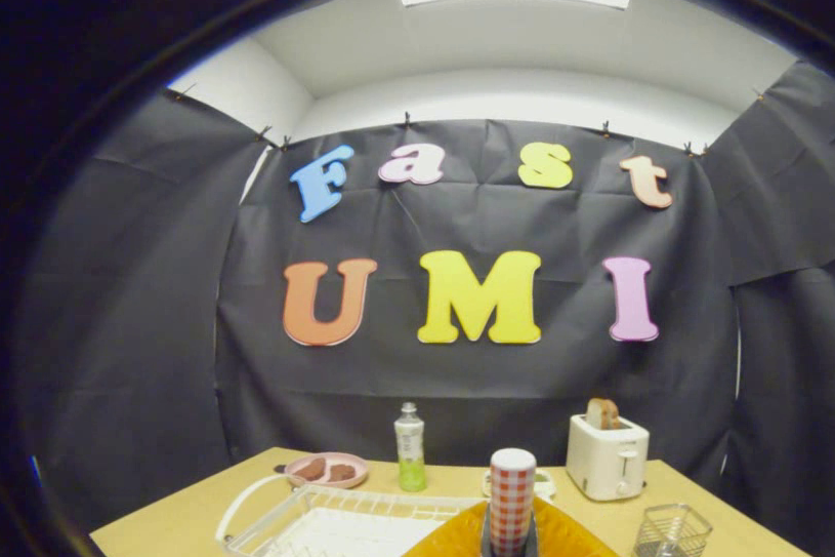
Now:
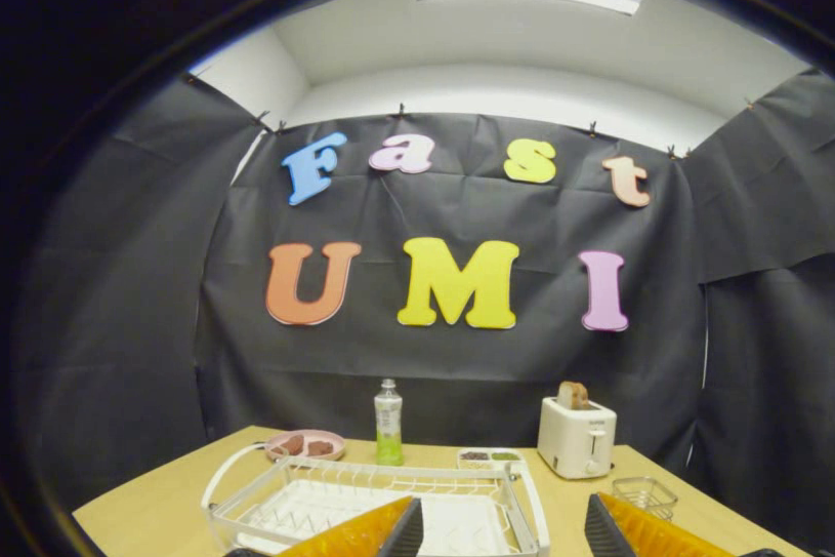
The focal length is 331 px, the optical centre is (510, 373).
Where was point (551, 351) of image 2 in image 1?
[579, 365]
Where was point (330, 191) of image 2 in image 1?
[341, 206]
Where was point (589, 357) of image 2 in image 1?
[619, 369]
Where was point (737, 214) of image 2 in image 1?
[761, 212]
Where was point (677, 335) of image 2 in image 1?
[709, 343]
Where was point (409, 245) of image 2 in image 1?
[425, 260]
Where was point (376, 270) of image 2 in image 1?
[393, 286]
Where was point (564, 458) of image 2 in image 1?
[593, 479]
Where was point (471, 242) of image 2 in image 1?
[490, 253]
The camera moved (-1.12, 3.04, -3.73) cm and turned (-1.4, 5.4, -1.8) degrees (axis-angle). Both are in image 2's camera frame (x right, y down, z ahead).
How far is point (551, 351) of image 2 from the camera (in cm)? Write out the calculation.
Match in image 1: (579, 365)
Lens distortion: small
With the camera's turn undone = (579, 365) rotated by (1.4, -5.4, 1.8) degrees = (547, 359)
Parallax in y = 359 - 351 = 8 px, too small to triangulate
Depth by eye ~ 97.7 cm
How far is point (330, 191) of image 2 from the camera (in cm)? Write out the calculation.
Match in image 1: (341, 206)
Lens distortion: too large to triangulate
Depth by eye ~ 81.5 cm
